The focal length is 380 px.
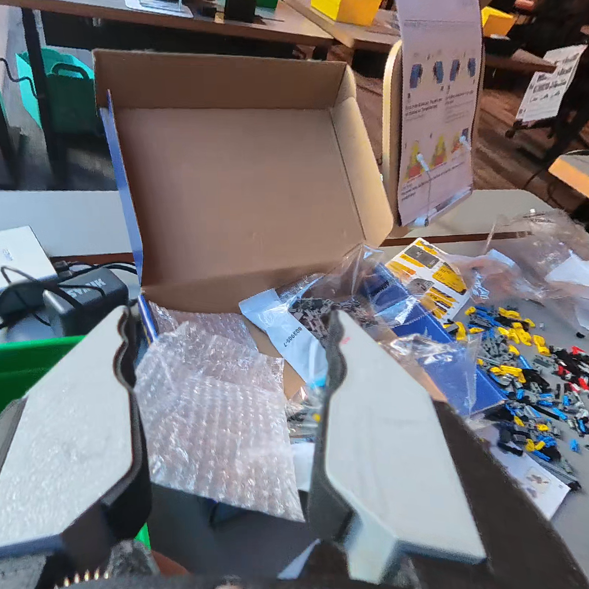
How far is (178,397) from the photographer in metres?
0.261

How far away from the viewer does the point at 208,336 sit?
318 millimetres

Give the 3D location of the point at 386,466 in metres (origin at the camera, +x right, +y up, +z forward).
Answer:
(0.017, -0.034, 0.074)

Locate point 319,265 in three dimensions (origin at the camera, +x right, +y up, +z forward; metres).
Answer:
(0.025, 0.033, 0.499)

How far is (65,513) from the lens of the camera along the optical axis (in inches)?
2.17

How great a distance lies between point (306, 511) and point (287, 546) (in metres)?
0.034

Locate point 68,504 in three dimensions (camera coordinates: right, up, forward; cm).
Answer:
(-3.9, -3.7, 5.6)

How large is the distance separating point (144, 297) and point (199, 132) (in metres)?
0.230

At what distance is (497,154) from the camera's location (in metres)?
3.495

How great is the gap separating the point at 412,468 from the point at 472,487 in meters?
0.010

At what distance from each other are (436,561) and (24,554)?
0.065 m

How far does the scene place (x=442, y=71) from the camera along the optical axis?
2.001 ft

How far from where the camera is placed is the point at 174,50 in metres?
1.503

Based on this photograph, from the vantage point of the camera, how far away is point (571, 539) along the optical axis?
386mm

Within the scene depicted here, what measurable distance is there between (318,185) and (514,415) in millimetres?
371

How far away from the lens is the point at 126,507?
61 mm

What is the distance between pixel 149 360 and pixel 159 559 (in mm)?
151

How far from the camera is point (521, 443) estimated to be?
452 mm
